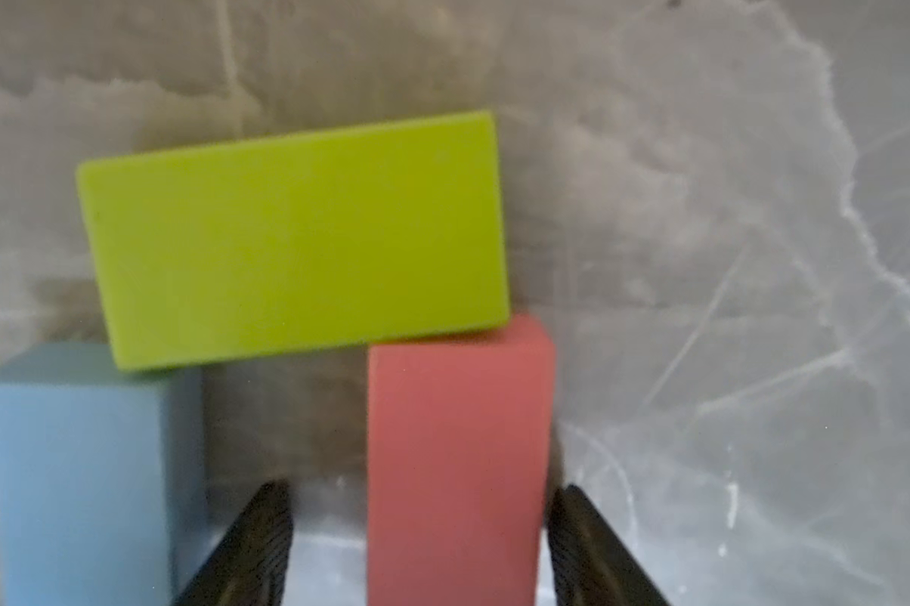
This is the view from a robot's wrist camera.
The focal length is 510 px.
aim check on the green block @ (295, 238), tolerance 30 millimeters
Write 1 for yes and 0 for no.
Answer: 0
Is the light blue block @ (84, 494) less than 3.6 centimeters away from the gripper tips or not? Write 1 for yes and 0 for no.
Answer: 0
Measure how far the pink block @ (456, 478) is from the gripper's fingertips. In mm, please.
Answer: approximately 20 millimeters
